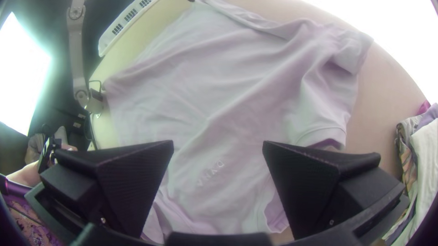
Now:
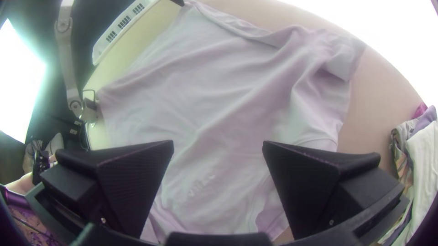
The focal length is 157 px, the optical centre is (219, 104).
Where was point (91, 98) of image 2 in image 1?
[97, 89]
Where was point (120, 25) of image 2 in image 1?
[126, 18]
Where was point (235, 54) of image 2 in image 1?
[245, 45]
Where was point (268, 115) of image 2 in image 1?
[278, 105]
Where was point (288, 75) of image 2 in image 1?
[297, 66]
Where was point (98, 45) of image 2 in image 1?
[104, 38]
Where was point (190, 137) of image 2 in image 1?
[200, 126]
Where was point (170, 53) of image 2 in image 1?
[179, 44]
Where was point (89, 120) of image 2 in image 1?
[94, 111]
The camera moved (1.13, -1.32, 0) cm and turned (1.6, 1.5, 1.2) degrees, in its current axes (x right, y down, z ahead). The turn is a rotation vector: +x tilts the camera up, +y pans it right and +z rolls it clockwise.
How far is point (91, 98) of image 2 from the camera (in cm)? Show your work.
In image 1: (97, 89)
Lens distortion: too large to triangulate
Estimated depth ≈ 48.1 cm
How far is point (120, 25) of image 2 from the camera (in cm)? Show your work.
In image 1: (126, 18)
Lens distortion: too large to triangulate
Estimated depth ≈ 82.8 cm
